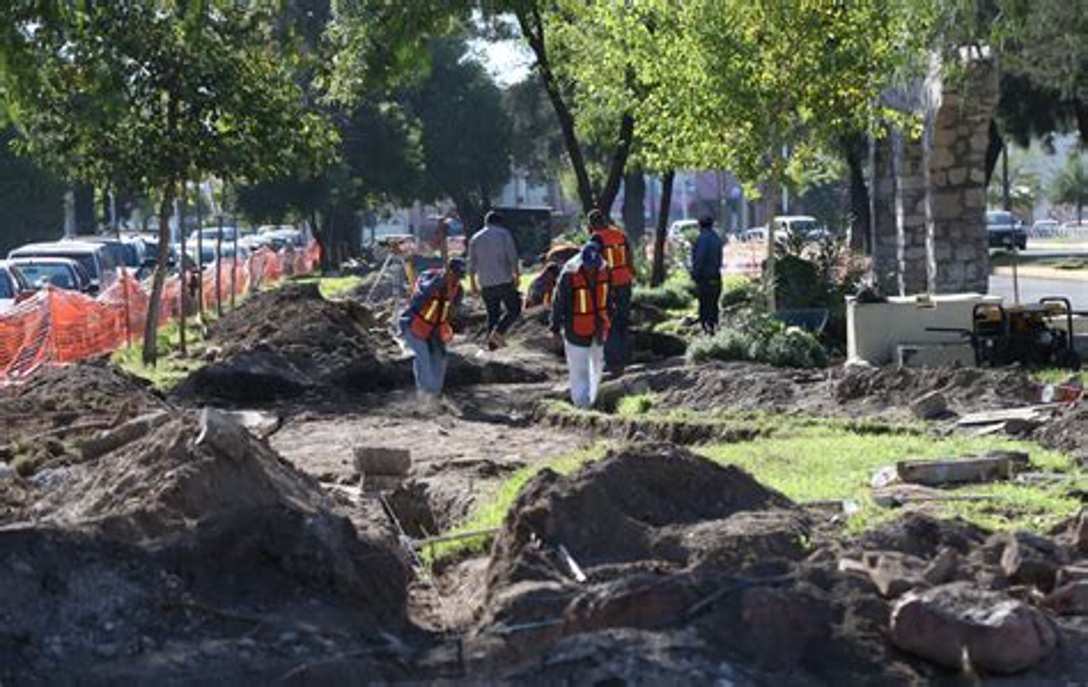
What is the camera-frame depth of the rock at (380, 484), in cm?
1443.0
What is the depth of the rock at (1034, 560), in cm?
887.5
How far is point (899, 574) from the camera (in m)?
8.50
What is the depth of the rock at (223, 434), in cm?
1053.1
